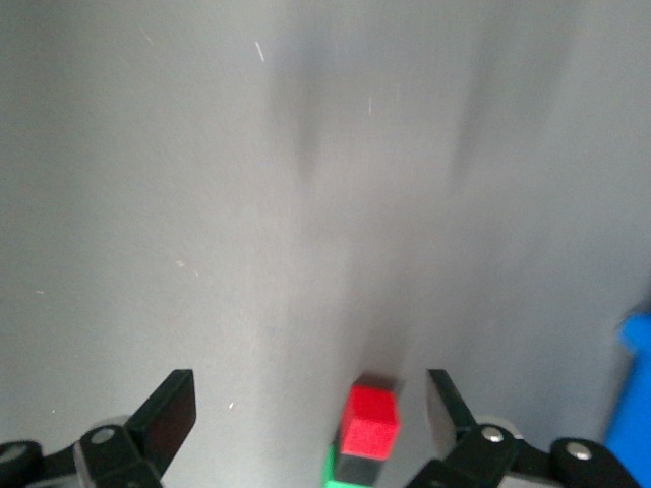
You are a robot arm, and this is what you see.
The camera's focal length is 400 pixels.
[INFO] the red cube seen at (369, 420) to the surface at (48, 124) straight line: 29.2 centimetres
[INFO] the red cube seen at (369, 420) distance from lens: 28.6 centimetres
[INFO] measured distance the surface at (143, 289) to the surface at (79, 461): 20.5 centimetres
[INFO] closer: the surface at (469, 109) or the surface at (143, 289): the surface at (469, 109)
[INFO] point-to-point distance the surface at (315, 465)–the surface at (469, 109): 31.5 centimetres
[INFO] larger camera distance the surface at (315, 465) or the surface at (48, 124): the surface at (315, 465)
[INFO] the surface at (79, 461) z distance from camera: 9.6 centimetres
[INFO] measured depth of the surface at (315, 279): 28.2 centimetres
